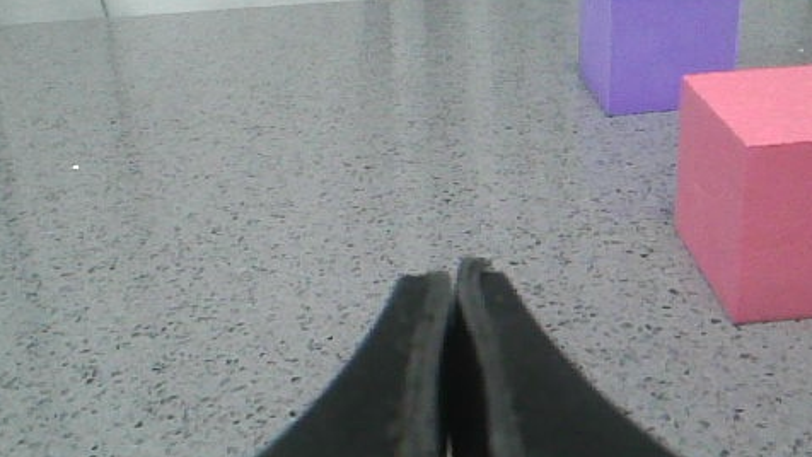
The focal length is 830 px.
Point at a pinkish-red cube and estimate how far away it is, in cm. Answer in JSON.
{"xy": [811, 191], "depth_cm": 23.4}
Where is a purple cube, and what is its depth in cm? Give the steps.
Pixel: (657, 34)
Edge pixels: (579, 37), (737, 37)
Size in pixels = 737 - 579 = 158 px
Real size ≈ 8.0 cm
Distance from the camera = focal length · real size / size in pixels = 830 · 8.0 / 158 = 42.0 cm
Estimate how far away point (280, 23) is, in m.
0.59
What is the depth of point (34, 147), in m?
0.41
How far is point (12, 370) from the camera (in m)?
0.25
